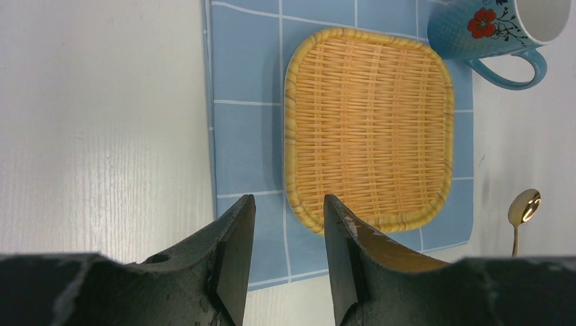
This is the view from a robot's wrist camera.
I want to know how far the surface at (231, 119) is from the camera. (Unit: centimeters) A rough figure will do. Answer in JSON.
Answer:
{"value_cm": 26}
Distance of the surface at (93, 181) from the lens? (Unit: centimeters) A rough figure will do. Answer in JSON.
Answer:
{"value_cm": 22}
From the camera's point of view, is the surface at (146, 184) or the surface at (560, 267) farther away? Answer in JSON.
Answer:
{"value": "surface at (146, 184)"}
What's the distance to the surface at (555, 79) from the camera position? (Unit: centimeters) A rough figure will do. Answer in JSON.
Answer:
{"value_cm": 43}
The surface at (520, 172) nearer to the lens than the surface at (276, 112)? Answer in JSON.
Answer:
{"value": false}
